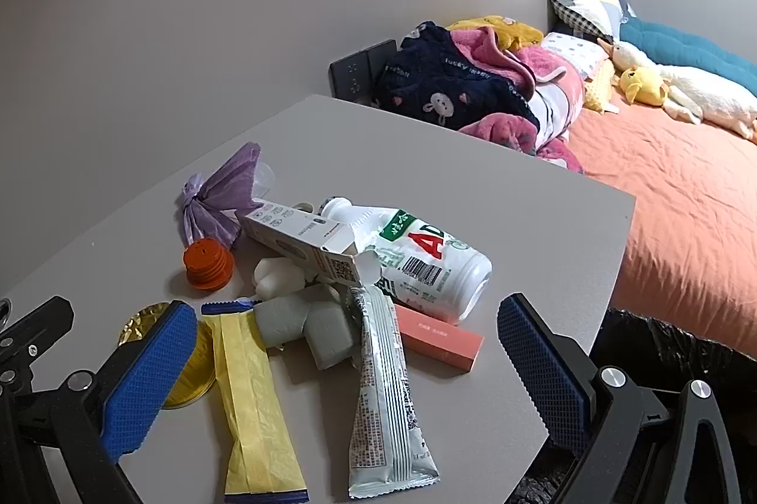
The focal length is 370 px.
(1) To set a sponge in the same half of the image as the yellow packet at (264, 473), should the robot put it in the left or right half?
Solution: Left.
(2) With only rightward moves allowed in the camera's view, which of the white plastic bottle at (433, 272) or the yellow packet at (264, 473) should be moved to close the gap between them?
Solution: The yellow packet.
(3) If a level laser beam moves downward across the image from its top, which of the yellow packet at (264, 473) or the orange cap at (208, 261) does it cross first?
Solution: The orange cap.
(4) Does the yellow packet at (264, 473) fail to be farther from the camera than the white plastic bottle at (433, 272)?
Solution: Yes.
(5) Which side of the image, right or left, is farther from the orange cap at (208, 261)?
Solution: Right.
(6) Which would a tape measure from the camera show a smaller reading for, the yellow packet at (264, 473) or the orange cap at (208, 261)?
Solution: The yellow packet.
